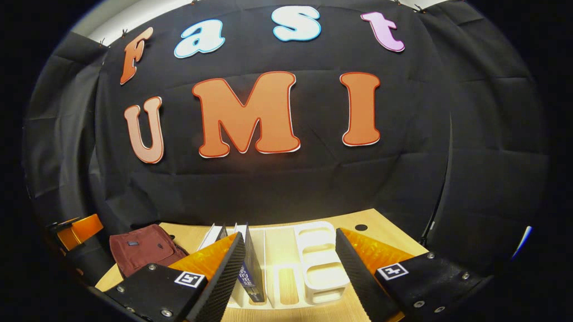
Q1. What's the distance from my viewpoint to the spot at [321, 204]?
A1. 710 mm

Q2. Compute the norm of the vector from the spot at [373, 51] to the spot at [321, 204].
A2. 742 mm

Q3. Work out how far the spot at [150, 232] is from the camera's viewpoint.
A3. 460 mm

Q4. Give me the range from the camera to the spot at [360, 222].
A4. 693 mm

Q5. Along the viewing direction, how far away is the spot at [141, 74]?
A5. 431 mm

Q6. Give me the depth of the spot at [373, 51].
A6. 510 mm

